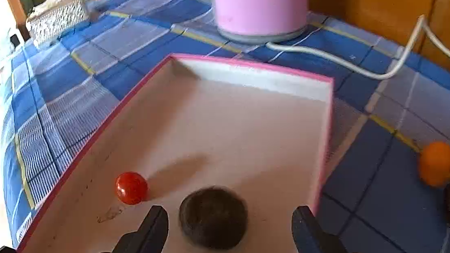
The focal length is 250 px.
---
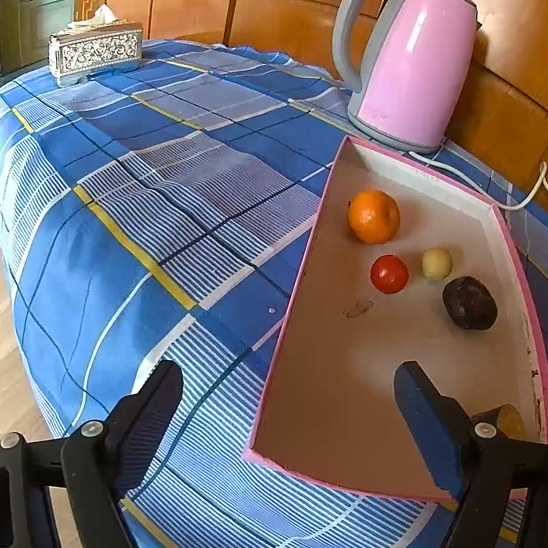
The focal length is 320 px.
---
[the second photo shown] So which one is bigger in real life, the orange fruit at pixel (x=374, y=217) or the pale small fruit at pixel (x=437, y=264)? the orange fruit
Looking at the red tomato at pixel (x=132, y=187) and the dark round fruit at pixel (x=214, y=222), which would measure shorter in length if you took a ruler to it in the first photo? the red tomato
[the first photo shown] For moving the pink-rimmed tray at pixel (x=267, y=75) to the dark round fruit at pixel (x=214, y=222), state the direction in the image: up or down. down
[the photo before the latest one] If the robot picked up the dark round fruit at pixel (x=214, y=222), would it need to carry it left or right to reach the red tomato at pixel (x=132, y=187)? left
